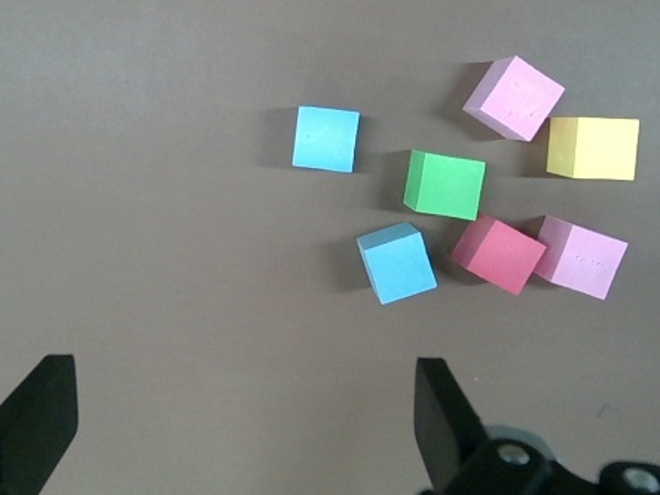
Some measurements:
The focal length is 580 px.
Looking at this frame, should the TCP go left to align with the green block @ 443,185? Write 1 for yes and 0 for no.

0

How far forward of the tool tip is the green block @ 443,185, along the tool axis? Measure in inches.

Ignoring sideways offset, the green block @ 443,185 is ahead of the fingertips along the tool axis by 16 inches.

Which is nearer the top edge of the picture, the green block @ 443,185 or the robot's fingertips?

The green block @ 443,185 is closer to the top edge than the robot's fingertips.

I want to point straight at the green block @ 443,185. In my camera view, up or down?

In my own camera frame, to point at the green block @ 443,185 I have to go up.

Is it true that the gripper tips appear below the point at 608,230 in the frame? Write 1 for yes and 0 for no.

1.

